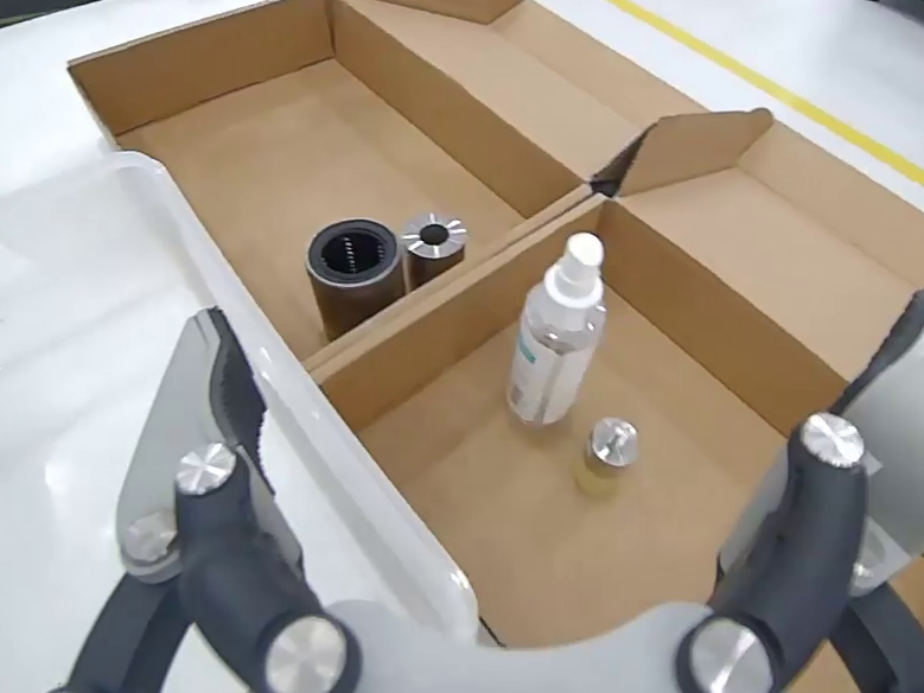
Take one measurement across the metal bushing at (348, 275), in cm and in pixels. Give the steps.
True size ≈ 4.6 cm
Opposite edges: (313, 287), (400, 260)
Size in the image = √((400 - 313)² + (287 - 260)²) = 91 px
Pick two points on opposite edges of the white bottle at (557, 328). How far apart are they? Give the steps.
True size ≈ 3.8 cm
Opposite edges: (521, 321), (600, 337)
Size in the image = √((600 - 521)² + (337 - 321)²) = 81 px
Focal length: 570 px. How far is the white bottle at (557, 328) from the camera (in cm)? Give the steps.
Distance from the camera = focal length × true size / size in the image = 570 × 3.8 / 81 = 26.7 cm
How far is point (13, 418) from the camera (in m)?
0.30
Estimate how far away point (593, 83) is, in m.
0.58
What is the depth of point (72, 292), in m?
0.32
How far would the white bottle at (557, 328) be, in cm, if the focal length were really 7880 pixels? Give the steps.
Distance from the camera = focal length × true size / size in the image = 7880 × 3.8 / 81 = 369.7 cm
